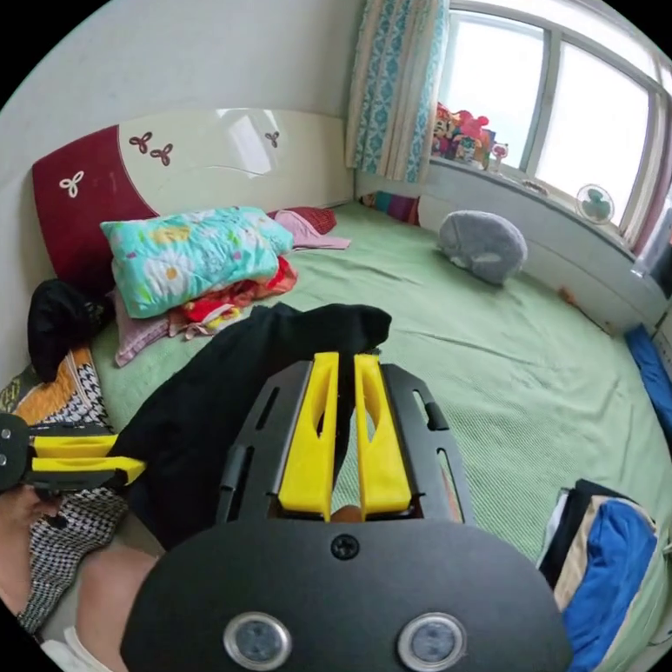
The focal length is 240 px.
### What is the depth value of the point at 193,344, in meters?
0.598 meters.

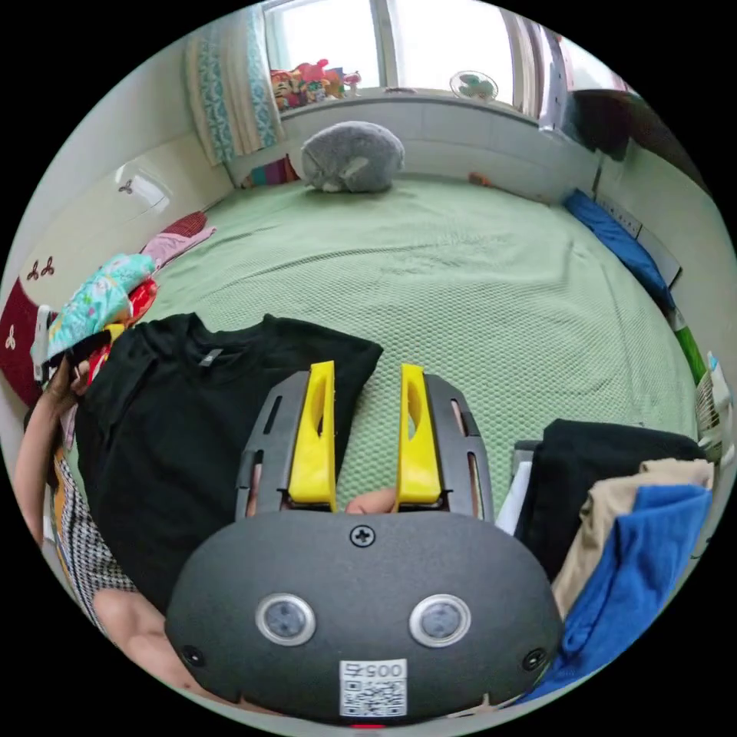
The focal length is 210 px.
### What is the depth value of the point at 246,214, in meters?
0.714 meters.

